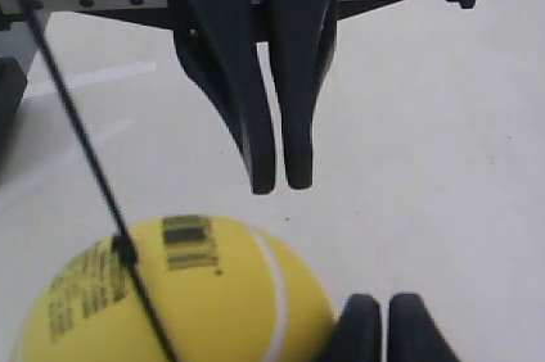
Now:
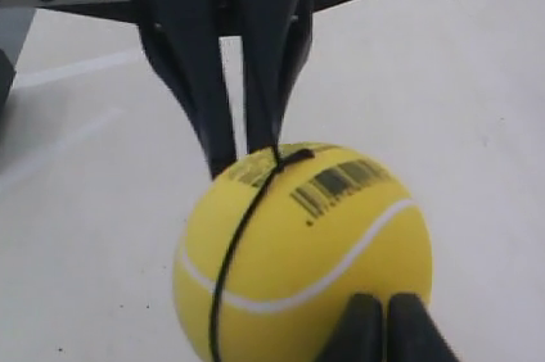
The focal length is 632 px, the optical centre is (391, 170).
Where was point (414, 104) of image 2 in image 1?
[423, 121]
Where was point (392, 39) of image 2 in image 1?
[403, 55]
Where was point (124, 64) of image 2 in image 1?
[137, 74]
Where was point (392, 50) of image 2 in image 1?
[402, 66]
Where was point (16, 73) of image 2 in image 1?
[27, 83]
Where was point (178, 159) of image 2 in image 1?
[186, 172]
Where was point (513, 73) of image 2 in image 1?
[523, 92]
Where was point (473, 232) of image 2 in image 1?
[480, 253]
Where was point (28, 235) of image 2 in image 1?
[36, 245]
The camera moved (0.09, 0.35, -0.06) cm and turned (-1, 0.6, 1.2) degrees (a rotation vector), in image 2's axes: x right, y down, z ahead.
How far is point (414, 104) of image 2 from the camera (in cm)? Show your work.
Same point in image 1: (423, 121)
Lens distortion: small
Without the rotation = (423, 121) rotated by (1, -0.6, -1.2) degrees = (415, 109)
Disparity in y = 109 − 104 = 5 px, too small to triangulate
Depth ≈ 43.2 cm
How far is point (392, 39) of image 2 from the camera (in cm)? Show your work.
Same point in image 1: (403, 55)
Lens distortion: small
Without the rotation = (403, 55) rotated by (1, -0.6, -1.2) degrees = (394, 43)
Disparity in y = 43 − 39 = 4 px, too small to triangulate
Depth ≈ 49.9 cm
